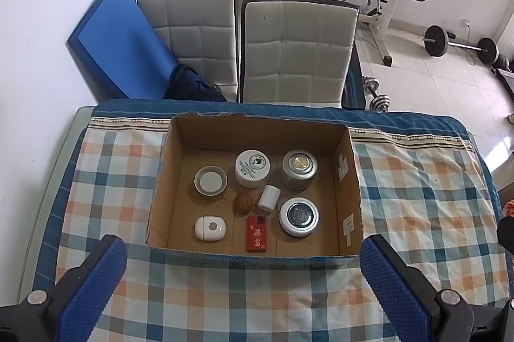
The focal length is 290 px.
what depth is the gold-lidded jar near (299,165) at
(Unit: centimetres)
53.0 centimetres

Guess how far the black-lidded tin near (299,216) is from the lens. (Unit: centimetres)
50.6 centimetres

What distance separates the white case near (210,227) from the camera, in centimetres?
49.9 centimetres

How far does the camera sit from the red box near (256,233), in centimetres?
51.1 centimetres

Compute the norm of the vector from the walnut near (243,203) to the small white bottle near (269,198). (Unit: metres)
0.049 metres

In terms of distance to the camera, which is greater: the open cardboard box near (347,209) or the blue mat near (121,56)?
The blue mat

